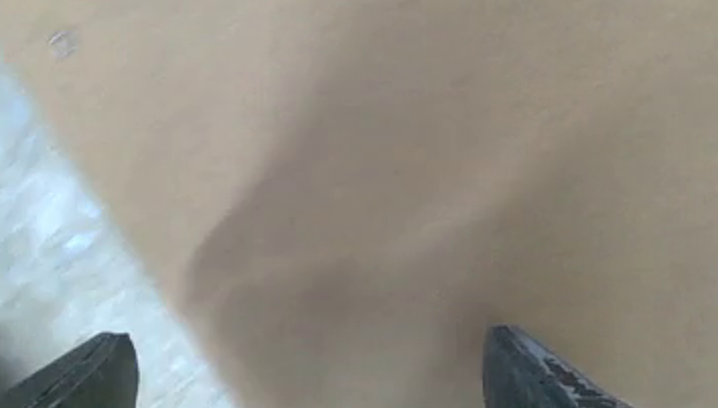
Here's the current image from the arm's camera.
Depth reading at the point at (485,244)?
6 inches
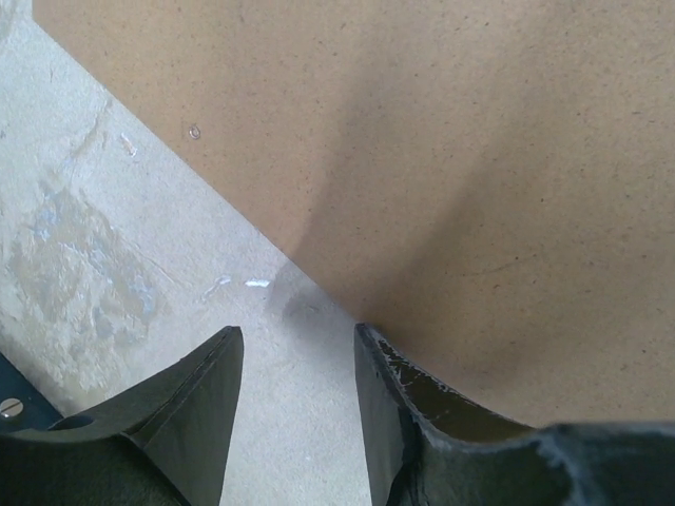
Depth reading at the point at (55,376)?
9 inches
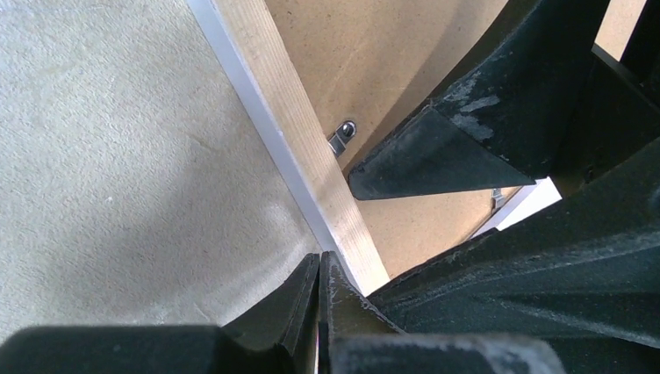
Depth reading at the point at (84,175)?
5 inches
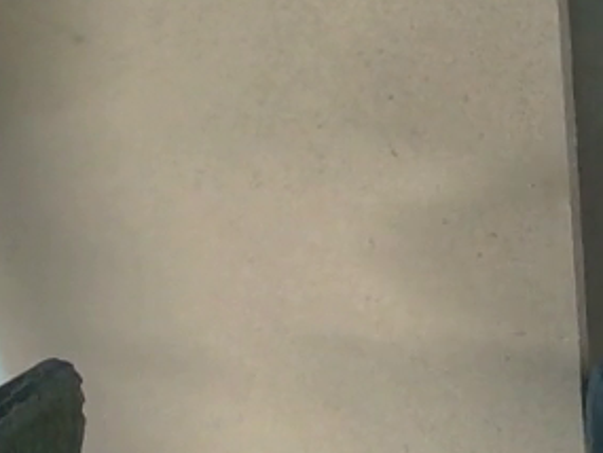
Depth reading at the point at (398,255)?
8 inches
